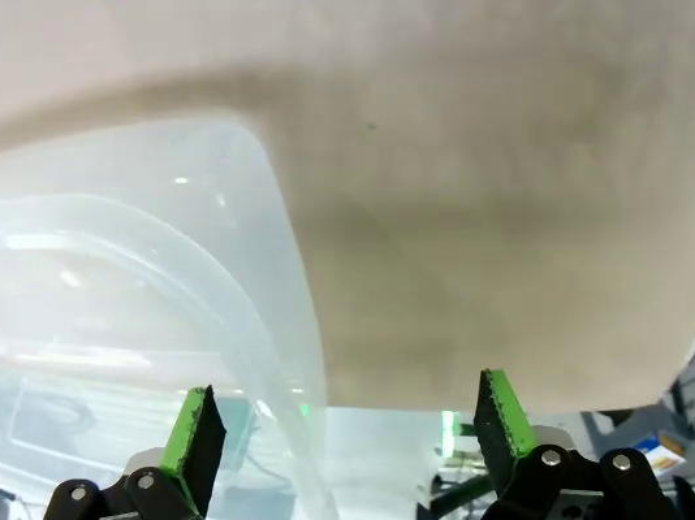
Guess how far the point at (669, 437) is from the lens.
The camera is separated from the point at (669, 437) by 105.9 centimetres.
Guess how far the point at (37, 85) is from the lens.
The camera is separated from the point at (37, 85) by 16.3 centimetres.
Guess how far the point at (257, 142) is from the lens.
The camera is separated from the point at (257, 142) by 17.5 centimetres.
Guess how far the point at (516, 443) is from the lens.
The camera is separated from the point at (516, 443) by 10.1 centimetres.
